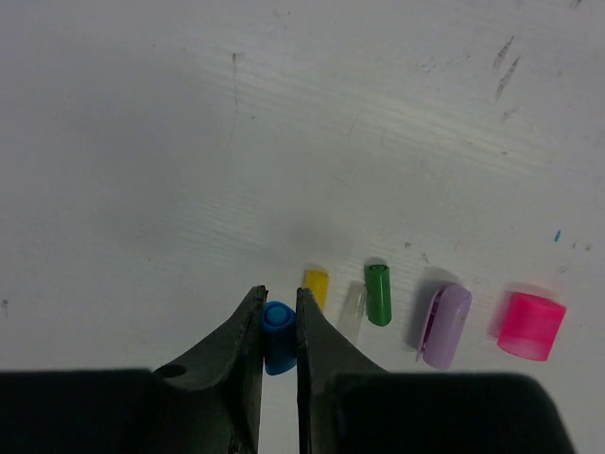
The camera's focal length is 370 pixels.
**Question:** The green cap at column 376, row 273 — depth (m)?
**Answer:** 0.186 m.

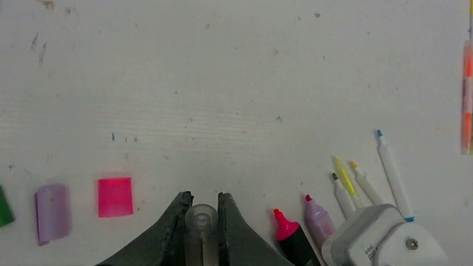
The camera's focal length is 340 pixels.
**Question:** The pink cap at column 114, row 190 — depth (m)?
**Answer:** 0.273 m.

